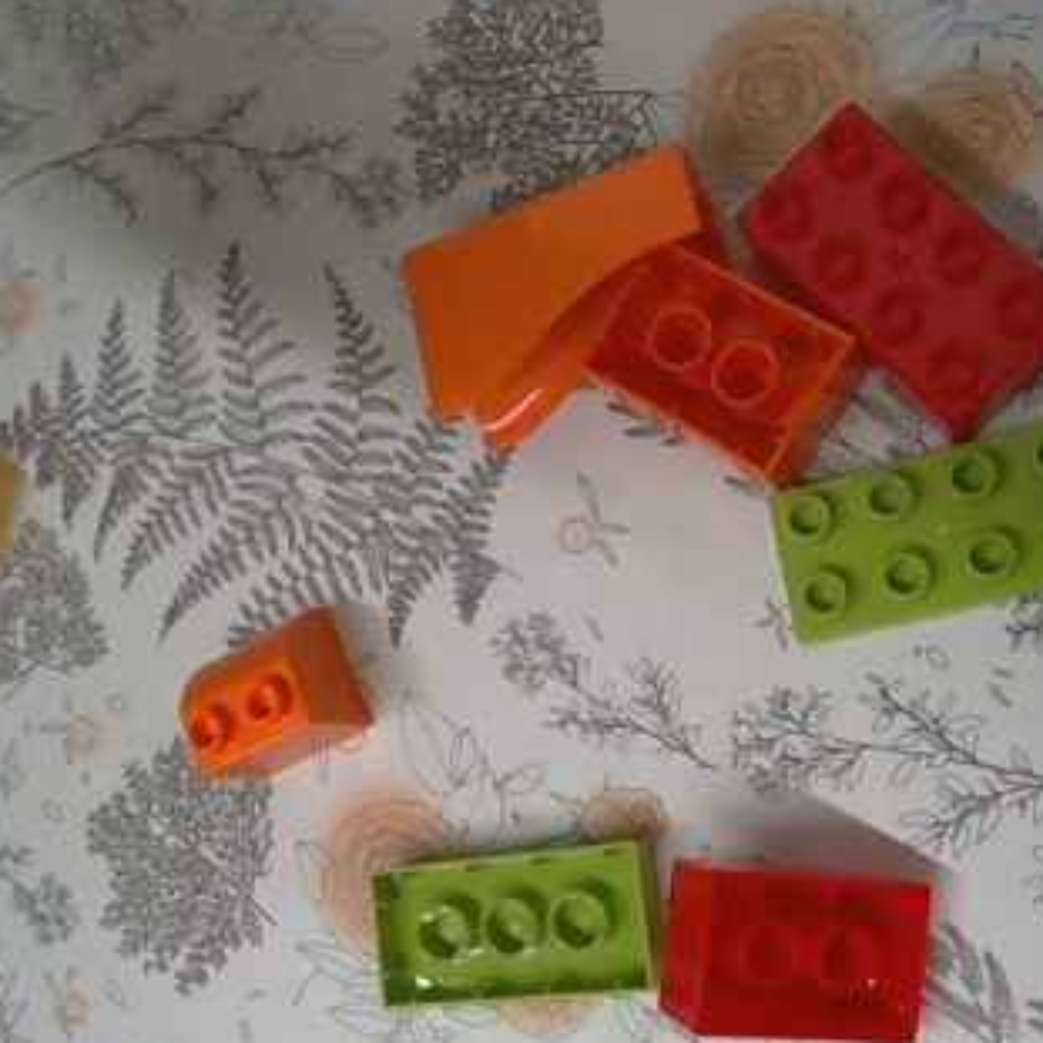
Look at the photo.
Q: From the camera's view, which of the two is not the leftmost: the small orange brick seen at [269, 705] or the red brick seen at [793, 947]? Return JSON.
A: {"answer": "the red brick"}
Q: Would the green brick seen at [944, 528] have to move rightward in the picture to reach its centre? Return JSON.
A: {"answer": "no"}
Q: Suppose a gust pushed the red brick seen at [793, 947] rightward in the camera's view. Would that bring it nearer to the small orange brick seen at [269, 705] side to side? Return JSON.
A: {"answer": "no"}
